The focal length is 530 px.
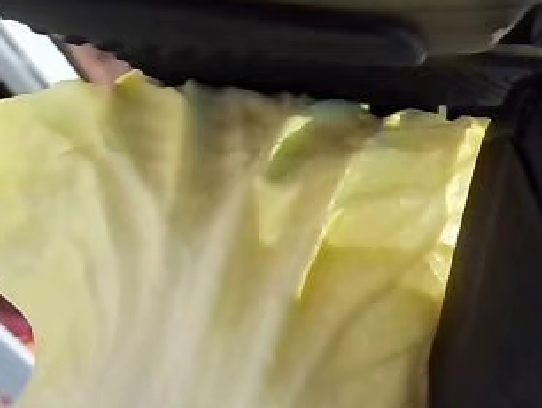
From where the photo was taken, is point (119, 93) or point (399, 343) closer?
point (399, 343)

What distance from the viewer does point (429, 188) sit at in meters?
0.084

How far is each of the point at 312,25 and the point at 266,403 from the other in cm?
4.9

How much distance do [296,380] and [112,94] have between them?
2.36 inches

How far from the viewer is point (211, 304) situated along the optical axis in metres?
0.082

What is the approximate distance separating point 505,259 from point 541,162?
1.1cm

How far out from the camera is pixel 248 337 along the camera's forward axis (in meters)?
0.079

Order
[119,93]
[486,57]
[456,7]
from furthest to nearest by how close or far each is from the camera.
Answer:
[119,93] > [486,57] > [456,7]

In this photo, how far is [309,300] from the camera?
8.0 centimetres

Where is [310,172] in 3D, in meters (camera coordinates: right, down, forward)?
(0.006, -0.005, 0.087)

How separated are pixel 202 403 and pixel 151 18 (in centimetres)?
4.9

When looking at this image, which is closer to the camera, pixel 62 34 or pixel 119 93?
pixel 62 34

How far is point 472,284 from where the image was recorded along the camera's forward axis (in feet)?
0.189

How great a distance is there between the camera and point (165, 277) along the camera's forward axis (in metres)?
0.087

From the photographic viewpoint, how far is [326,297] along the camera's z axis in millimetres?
79

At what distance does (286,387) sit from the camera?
0.074 m

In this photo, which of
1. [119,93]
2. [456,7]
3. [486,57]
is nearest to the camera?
[456,7]

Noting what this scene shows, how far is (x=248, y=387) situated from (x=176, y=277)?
0.82 inches

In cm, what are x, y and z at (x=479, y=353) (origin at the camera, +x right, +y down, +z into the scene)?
(2.3, 1.7, 5.7)

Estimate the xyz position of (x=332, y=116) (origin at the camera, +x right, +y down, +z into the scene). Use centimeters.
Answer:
(1.0, -1.5, 9.0)

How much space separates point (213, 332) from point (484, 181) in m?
0.045

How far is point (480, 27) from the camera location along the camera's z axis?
49mm

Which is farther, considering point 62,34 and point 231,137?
point 231,137
